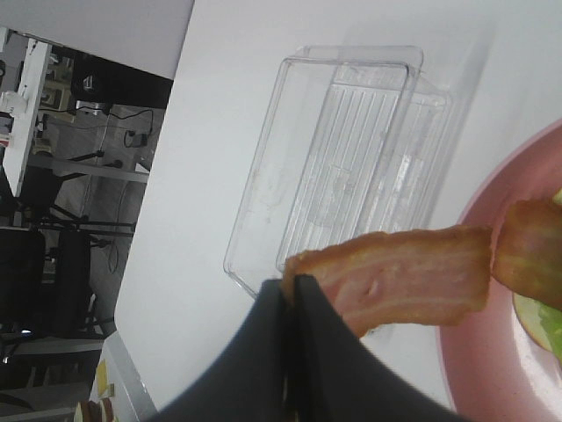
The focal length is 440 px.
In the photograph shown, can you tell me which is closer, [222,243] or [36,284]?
[222,243]

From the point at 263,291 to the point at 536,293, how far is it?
149 mm

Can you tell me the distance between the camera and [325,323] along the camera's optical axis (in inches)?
3.58

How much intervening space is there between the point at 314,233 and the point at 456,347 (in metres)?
0.16

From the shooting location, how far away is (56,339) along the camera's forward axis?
268.0cm

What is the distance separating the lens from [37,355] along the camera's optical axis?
256.5 cm

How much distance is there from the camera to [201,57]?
60.1 cm

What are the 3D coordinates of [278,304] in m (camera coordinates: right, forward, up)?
(0.000, 0.100, -0.025)

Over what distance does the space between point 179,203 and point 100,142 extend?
358.6 centimetres

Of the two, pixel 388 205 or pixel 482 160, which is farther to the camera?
pixel 388 205

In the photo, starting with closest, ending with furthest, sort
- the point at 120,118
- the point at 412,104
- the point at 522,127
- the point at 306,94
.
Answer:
the point at 522,127 < the point at 412,104 < the point at 306,94 < the point at 120,118

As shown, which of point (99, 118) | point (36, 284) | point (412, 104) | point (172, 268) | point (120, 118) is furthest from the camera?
point (99, 118)

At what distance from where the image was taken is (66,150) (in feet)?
14.85

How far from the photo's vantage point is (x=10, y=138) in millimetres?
2486

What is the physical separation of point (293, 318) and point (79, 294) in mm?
2593

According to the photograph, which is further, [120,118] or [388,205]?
[120,118]

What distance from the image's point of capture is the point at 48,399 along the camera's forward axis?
3025 millimetres

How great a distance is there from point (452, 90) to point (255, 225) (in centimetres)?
19.5

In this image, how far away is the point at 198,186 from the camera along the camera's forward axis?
550 millimetres

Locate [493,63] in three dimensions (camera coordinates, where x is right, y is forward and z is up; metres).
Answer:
(0.127, 0.266, 0.078)

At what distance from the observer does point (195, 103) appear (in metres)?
0.60

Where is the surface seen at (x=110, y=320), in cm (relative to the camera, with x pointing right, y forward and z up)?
(-102.3, 265.2, -75.6)

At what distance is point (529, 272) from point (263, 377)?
0.17 meters
